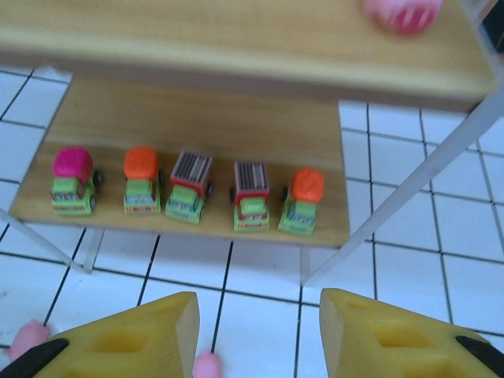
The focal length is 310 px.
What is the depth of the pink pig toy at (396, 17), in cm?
12.1
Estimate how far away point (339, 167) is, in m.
0.304
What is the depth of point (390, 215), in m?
0.200
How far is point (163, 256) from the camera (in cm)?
41.2
